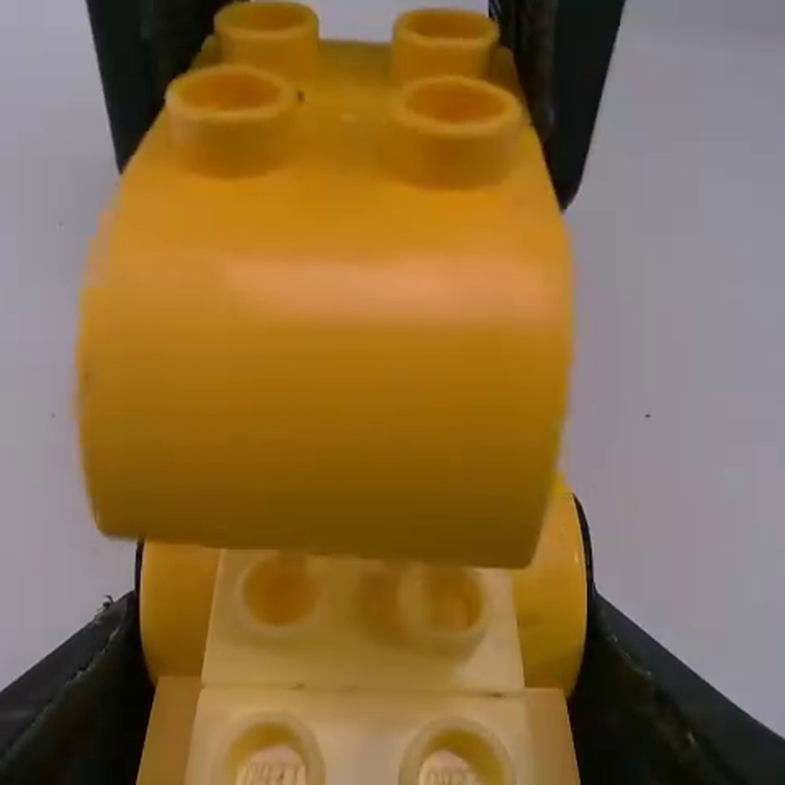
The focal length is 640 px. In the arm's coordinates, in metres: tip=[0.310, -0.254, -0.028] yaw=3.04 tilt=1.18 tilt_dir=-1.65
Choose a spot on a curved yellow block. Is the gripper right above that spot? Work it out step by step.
Curved yellow block: pixel (324, 393)
Spot straight below the gripper: (349, 630)
Error right in the image ≈ 0.003 m
Error up in the image ≈ -0.006 m (measured in the arm's xy plane; from this camera angle, the point appears above the landing spot)
Image right, in the arm's axes = (cos(yaw), sin(yaw)) = (cos(3.04), sin(3.04)) = (-0.995, 0.101)
Image up, in the arm's axes = (-sin(yaw), cos(yaw)) = (-0.101, -0.995)
Move = error right * image right + error up * image up = 0.003 * (-0.995, 0.101) + (-0.006) * (-0.101, -0.995) = (-0.002, 0.006) m
Target = tip + move = (0.310, -0.254) + (-0.002, 0.006) = (0.308, -0.248) m
Length of the move = sqrt((-0.002)^2 + 0.006^2) = 0.006 m
Lined up (within 0.02 m)? 0.006 < 0.02, so yes
